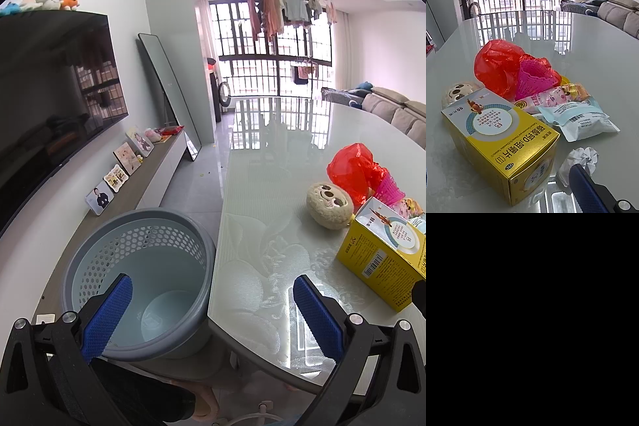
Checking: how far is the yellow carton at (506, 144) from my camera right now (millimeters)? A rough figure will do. about 147mm
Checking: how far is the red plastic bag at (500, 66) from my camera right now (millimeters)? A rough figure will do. about 265mm
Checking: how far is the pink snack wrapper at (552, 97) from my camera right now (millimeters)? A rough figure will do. about 265mm
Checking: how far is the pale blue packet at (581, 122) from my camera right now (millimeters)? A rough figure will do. about 208mm
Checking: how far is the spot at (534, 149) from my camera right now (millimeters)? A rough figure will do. about 144mm
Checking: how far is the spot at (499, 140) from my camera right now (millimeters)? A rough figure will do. about 150mm
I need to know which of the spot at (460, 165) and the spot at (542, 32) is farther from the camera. the spot at (542, 32)
